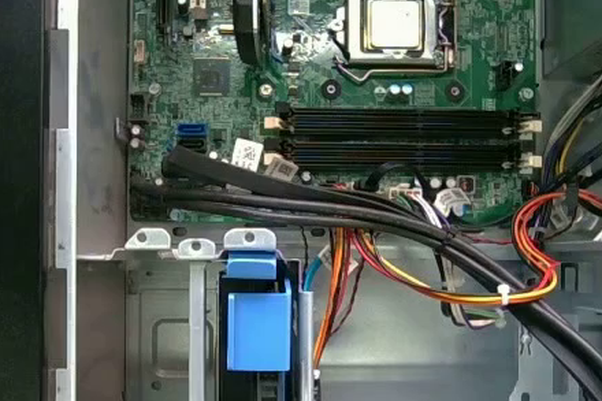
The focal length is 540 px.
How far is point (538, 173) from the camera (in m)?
0.320
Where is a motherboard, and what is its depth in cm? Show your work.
Location: (305, 51)
Endpoints: (129, 71), (535, 71)
Span in pixels = 535 - 129 = 406 px
Actual span ≈ 24.6 cm
Distance from the camera = focal length · actual span / span in pixels = 540 · 24.6 / 406 = 32.7 cm
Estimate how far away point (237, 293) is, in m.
0.182
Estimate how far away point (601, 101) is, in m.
0.311
